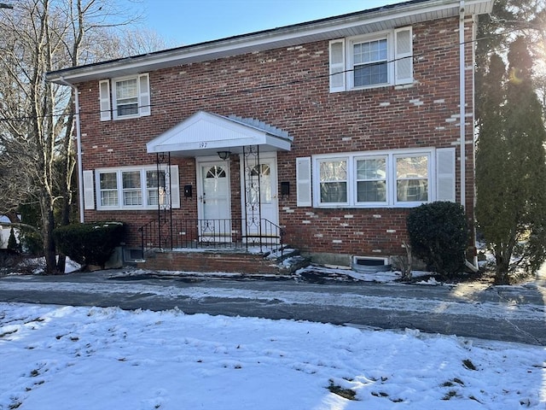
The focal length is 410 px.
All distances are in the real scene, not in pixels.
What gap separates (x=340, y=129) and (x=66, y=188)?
10749 mm

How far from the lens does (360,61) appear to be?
31.3ft

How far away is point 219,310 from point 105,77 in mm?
9067

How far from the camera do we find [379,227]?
934 cm

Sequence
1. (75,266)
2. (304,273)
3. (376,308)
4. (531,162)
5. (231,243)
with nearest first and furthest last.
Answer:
(376,308)
(531,162)
(304,273)
(231,243)
(75,266)

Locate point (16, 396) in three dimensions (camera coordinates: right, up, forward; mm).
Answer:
(-2266, -1693, 3586)

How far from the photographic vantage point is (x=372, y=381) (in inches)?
145

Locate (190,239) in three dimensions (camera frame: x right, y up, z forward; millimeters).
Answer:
(-2319, -973, 11430)

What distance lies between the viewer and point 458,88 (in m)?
8.66

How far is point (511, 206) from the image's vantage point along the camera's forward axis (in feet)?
24.4

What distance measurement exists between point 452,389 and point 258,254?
5.92 metres

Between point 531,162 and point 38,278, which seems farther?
point 38,278

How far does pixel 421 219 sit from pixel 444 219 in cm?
43

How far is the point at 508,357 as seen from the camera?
165 inches

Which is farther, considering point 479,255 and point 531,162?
point 479,255

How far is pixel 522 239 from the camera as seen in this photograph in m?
7.75

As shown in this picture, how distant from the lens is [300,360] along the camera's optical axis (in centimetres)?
410

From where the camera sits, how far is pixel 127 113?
12.1m

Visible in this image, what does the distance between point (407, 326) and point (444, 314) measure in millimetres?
810

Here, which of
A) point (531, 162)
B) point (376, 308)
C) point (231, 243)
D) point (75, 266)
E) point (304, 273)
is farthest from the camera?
point (75, 266)

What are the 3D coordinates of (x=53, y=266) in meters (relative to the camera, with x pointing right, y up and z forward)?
(-7.14, -1.98, 13.19)

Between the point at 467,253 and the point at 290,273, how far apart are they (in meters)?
3.78

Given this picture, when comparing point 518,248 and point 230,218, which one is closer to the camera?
point 518,248
